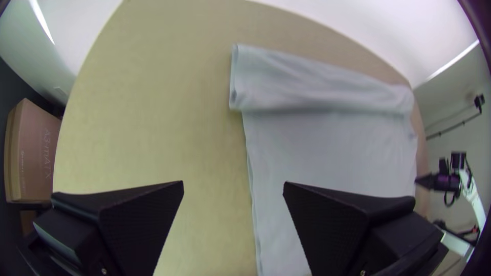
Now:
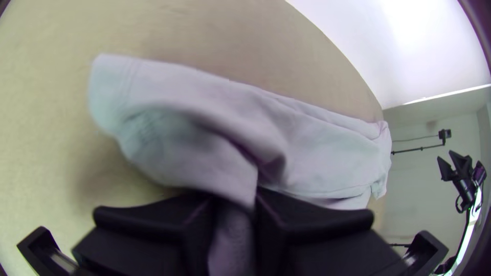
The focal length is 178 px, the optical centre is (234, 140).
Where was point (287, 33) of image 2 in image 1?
[295, 34]
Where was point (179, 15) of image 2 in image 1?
[244, 33]
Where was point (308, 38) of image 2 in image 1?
[311, 34]
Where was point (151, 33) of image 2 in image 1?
[236, 40]
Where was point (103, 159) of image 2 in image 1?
[227, 73]
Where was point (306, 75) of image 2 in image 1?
[309, 52]
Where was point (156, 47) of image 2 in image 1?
[239, 45]
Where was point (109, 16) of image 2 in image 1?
[217, 34]
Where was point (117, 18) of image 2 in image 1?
[220, 35]
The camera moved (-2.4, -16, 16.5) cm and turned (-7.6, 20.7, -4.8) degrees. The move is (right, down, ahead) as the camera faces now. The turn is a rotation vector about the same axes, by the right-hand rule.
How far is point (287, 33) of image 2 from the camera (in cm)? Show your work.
In image 1: (295, 34)
Lens distortion: too large to triangulate
Depth by eye ≈ 18.6 cm
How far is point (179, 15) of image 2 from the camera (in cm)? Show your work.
In image 1: (244, 33)
Lens distortion: too large to triangulate
Depth by eye ≈ 11.0 cm
